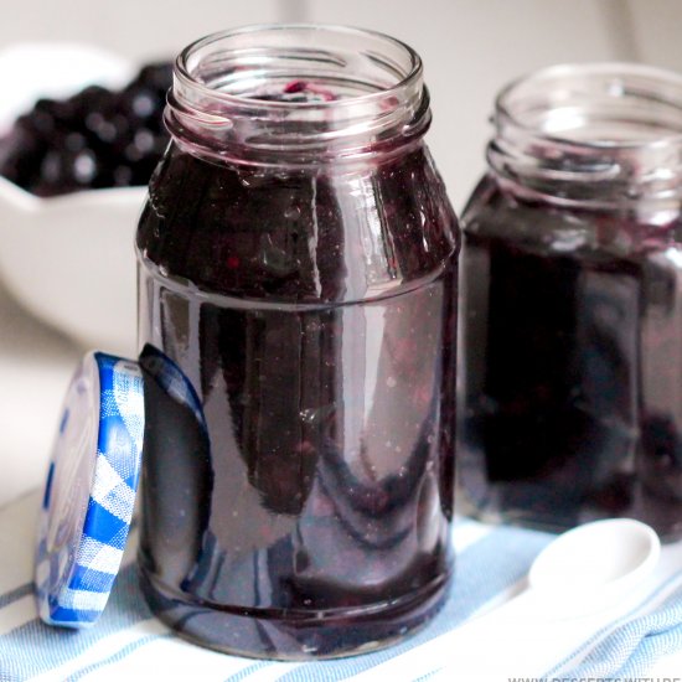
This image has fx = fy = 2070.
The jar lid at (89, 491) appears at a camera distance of 492 millimetres.
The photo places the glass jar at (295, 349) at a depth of 477 millimetres.
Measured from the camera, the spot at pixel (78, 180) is 628 millimetres away.
